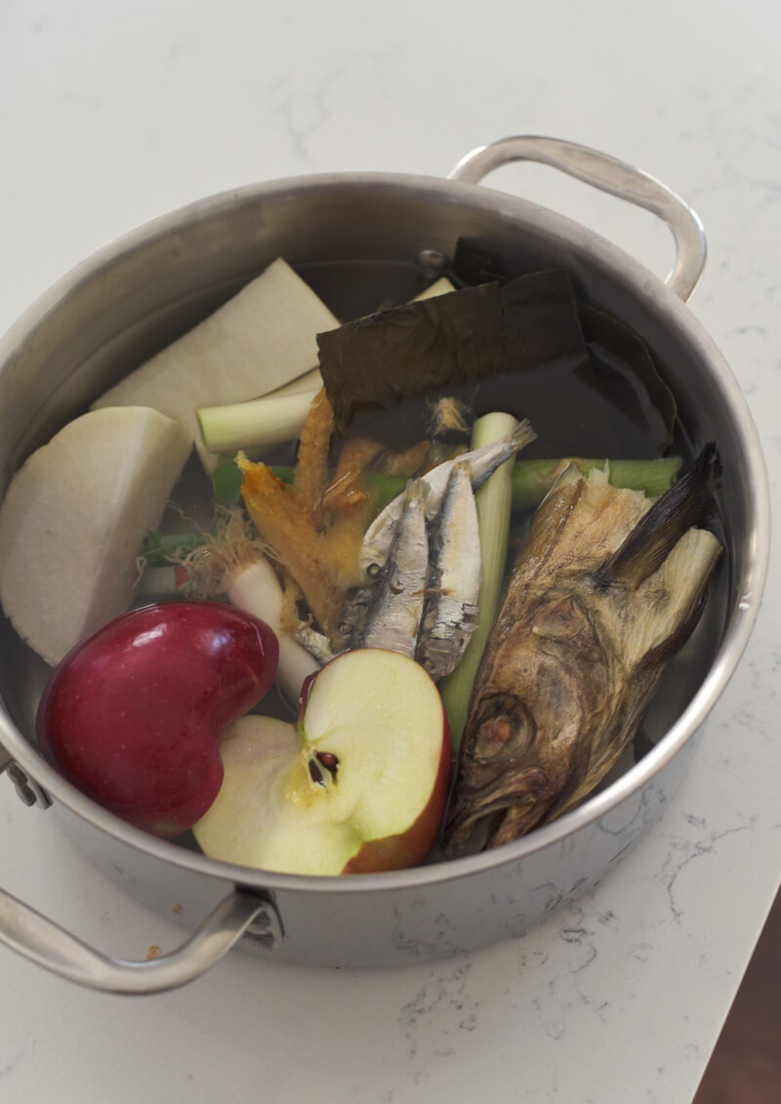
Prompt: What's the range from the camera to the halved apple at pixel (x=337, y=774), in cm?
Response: 45cm

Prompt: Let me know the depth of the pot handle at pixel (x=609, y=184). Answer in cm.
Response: 53cm

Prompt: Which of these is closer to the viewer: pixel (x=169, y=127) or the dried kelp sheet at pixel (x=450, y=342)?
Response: the dried kelp sheet at pixel (x=450, y=342)

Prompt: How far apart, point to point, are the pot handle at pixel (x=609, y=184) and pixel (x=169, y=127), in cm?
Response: 21cm

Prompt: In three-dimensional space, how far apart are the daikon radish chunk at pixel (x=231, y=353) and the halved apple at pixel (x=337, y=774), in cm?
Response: 17cm

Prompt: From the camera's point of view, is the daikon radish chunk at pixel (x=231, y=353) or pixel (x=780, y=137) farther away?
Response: pixel (x=780, y=137)

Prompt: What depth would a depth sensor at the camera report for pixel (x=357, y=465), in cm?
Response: 53cm

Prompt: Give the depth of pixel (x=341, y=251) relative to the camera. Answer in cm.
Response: 57cm

